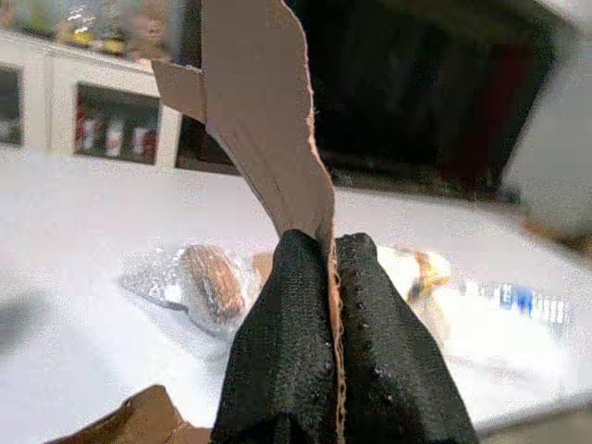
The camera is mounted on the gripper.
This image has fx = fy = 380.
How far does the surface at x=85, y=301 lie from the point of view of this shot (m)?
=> About 0.353 m
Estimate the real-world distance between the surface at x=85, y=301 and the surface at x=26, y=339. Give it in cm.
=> About 6.3 cm
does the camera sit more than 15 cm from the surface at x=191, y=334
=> Yes
